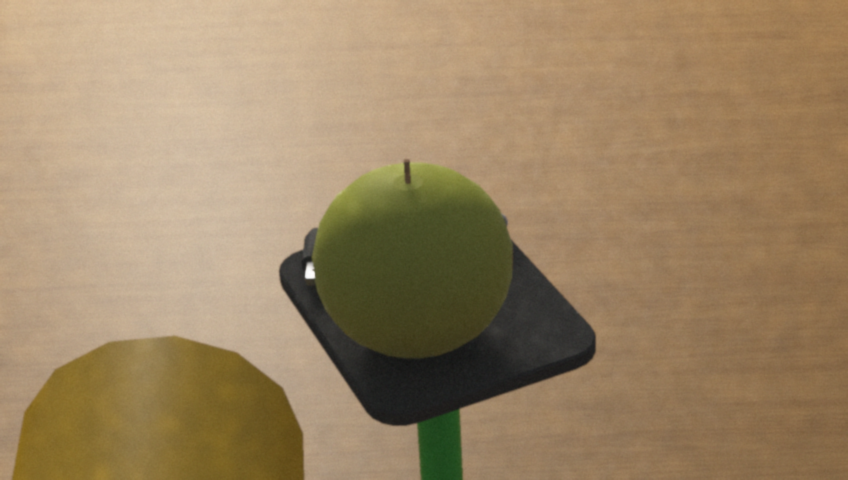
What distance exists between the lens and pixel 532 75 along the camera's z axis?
1.295m

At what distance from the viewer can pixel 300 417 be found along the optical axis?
0.974 m

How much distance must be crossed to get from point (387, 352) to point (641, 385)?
0.343 m

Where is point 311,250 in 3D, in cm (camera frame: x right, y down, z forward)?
(-5.0, 0.5, 74.4)

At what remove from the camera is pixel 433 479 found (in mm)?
774

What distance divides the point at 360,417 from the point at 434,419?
0.735ft

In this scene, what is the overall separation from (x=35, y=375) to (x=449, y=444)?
0.356 metres

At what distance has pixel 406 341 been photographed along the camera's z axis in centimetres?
66.1

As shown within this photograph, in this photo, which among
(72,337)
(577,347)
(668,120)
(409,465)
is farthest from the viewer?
(668,120)

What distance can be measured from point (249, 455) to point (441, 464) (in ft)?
1.275

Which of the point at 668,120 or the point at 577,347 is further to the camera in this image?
the point at 668,120

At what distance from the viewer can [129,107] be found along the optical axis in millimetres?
1284

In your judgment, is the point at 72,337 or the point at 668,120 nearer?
the point at 72,337

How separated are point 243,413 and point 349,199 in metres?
0.278

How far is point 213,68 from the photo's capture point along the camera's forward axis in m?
1.329

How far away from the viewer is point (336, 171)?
3.917 ft

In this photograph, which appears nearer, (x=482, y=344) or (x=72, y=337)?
(x=482, y=344)

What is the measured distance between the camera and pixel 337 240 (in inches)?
25.95

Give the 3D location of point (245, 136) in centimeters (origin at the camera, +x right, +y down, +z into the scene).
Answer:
(-13.2, -7.7, 124.0)

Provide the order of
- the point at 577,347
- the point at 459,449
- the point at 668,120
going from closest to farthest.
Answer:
1. the point at 577,347
2. the point at 459,449
3. the point at 668,120

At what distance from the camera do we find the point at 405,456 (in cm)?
94.2

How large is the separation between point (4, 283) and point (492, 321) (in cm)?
49.3

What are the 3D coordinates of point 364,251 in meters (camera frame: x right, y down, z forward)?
(-0.023, 0.004, 0.650)
